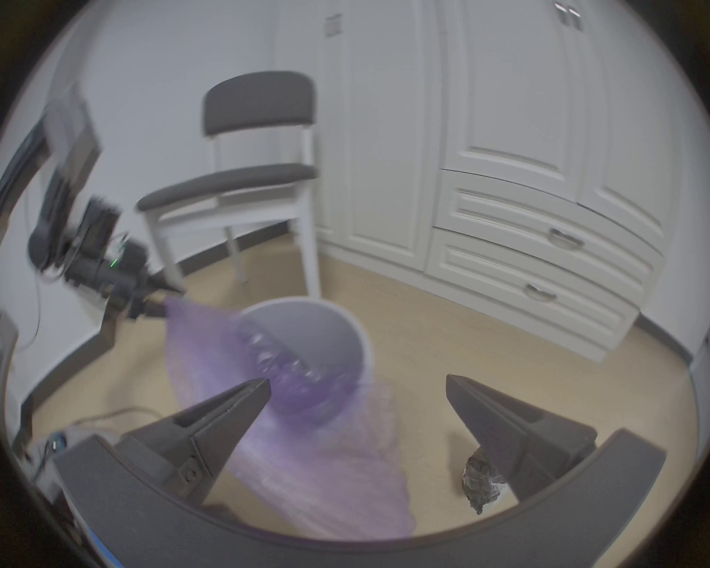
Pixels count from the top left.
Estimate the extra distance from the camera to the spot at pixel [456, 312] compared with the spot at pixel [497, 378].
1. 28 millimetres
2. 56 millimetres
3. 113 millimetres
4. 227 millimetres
4
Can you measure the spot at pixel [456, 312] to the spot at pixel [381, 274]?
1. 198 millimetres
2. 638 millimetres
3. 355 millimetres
3
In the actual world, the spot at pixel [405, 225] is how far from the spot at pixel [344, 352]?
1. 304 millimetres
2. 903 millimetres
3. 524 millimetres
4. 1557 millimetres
3
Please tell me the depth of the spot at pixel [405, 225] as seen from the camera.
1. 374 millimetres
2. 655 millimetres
2
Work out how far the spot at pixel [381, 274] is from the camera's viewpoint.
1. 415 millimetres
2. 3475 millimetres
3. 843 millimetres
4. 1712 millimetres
3
